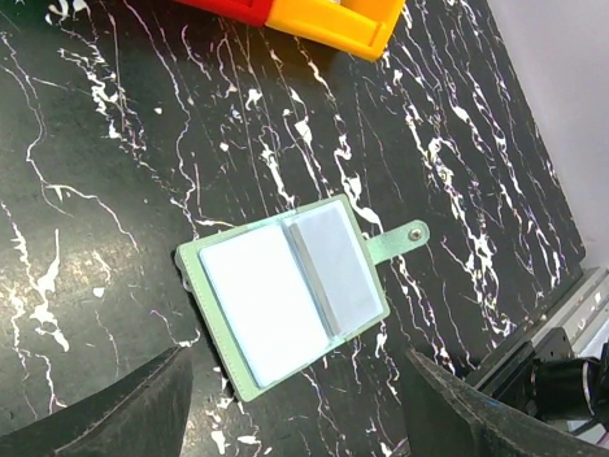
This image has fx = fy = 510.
How far left or right of the fingertips is the red bin at (253, 13)? Round it.
Measured left/right from the fingertips, the red bin at (253, 13) sits 3 cm left.

How far ahead of the fingertips is the red bin at (253, 13), measured along the gripper's pointing direction? Round it.
For the fingertips to be even with the red bin at (253, 13), the arm must advance 29 cm.

